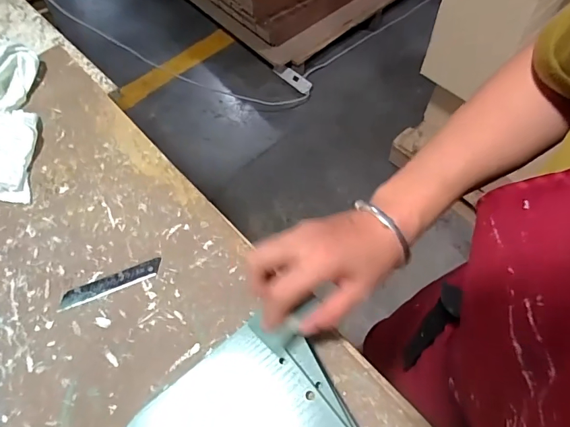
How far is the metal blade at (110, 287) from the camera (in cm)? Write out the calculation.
Opposite edges: (60, 303), (159, 265)
Physical span: about 10.6 cm
Apparent span = sqrt((159 - 60)^2 + (303 - 265)^2) = 106 px
Focal length: about 420 px
Depth = focal length * physical span / apparent span = 420 * 10.6 / 106 = 42.0 cm
